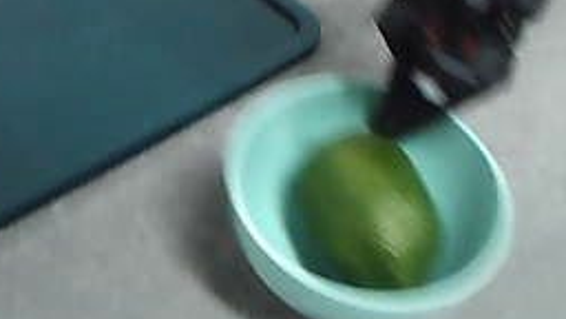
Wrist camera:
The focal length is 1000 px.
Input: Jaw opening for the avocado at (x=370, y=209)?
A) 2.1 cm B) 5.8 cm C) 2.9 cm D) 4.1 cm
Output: B)
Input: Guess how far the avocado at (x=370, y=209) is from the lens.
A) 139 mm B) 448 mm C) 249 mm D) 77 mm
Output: B)
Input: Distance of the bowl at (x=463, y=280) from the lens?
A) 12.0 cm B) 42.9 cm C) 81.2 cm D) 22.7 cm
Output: B)
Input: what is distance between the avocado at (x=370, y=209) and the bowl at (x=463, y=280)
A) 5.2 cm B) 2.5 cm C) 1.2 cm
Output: A)
